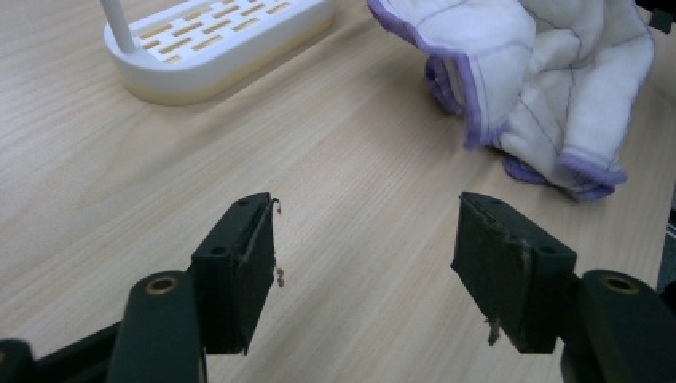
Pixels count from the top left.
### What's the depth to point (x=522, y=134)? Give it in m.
0.209 m

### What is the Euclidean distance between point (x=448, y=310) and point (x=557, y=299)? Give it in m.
0.094 m

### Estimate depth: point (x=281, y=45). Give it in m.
0.228 m

